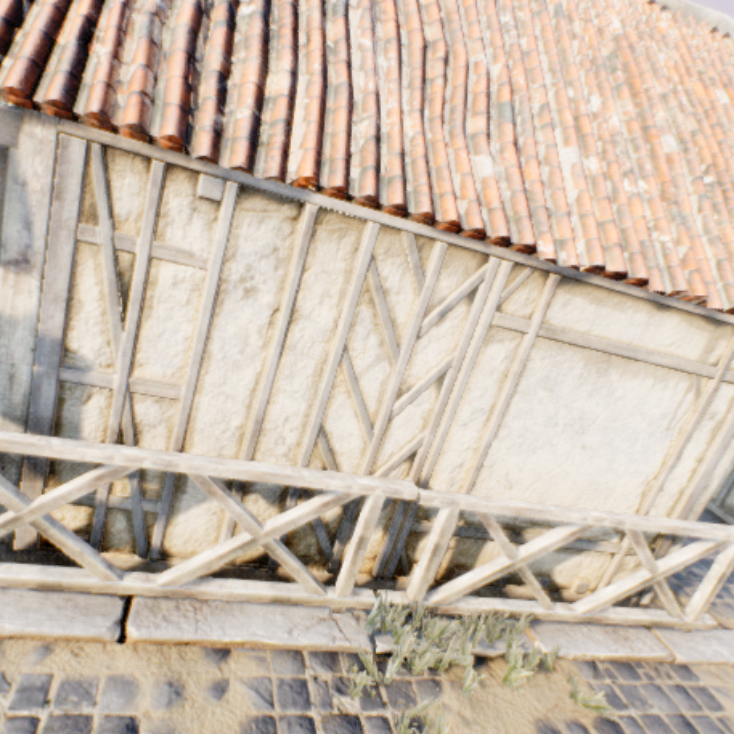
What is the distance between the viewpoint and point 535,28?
15.4 ft

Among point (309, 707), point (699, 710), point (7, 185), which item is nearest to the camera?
point (7, 185)

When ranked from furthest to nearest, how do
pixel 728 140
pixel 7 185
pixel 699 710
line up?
pixel 728 140 → pixel 699 710 → pixel 7 185

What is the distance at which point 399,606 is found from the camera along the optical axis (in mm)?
3904

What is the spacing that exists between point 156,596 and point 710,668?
4.79 meters

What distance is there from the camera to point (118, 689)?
9.50ft

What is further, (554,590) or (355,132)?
(554,590)

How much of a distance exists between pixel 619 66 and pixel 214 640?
584 cm

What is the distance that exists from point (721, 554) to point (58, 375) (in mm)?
5652

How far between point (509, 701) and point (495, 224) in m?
3.31

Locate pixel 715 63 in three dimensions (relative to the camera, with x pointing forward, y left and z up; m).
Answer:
(5.83, -3.78, 3.33)

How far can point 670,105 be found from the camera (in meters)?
4.99

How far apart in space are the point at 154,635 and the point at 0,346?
203 cm

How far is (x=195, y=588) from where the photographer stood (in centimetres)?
348

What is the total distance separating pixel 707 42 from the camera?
600 cm

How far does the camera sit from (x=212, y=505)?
367cm

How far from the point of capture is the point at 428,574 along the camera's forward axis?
3.99 meters

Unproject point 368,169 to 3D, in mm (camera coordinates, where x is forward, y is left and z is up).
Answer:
(3054, 0, 1183)

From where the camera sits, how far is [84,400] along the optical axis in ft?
10.3

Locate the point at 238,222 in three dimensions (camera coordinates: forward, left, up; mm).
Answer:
(2994, 773, 862)

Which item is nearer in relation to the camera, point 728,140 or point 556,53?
point 556,53

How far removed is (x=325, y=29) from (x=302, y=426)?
9.06ft
